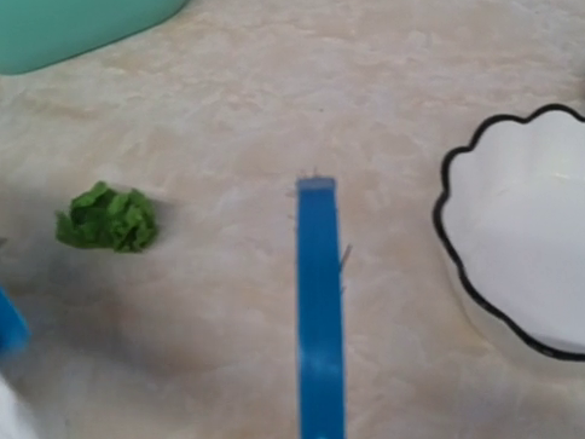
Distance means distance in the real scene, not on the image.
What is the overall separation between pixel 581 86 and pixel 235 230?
23.8cm

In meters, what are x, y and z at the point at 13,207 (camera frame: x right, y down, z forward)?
(-0.162, -0.007, 0.343)

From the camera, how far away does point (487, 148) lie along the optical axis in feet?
0.956

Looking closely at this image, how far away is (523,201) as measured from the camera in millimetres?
306

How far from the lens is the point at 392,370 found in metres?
0.268

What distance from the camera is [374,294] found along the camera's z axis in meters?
0.292

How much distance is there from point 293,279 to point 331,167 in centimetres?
7.4

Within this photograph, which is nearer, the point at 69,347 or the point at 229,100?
the point at 69,347

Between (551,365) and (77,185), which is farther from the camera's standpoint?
(77,185)

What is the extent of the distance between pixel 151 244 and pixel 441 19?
254mm

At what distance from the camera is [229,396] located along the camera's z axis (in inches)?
10.52

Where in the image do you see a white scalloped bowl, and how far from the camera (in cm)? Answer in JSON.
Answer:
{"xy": [573, 253], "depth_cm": 28.6}

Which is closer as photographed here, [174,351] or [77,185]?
[174,351]

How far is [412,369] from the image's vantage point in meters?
0.268

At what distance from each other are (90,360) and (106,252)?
6.2 cm

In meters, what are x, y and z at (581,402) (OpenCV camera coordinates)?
(0.128, 0.081, 0.250)

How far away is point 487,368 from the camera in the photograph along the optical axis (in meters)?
0.264

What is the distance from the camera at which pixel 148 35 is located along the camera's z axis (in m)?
0.428
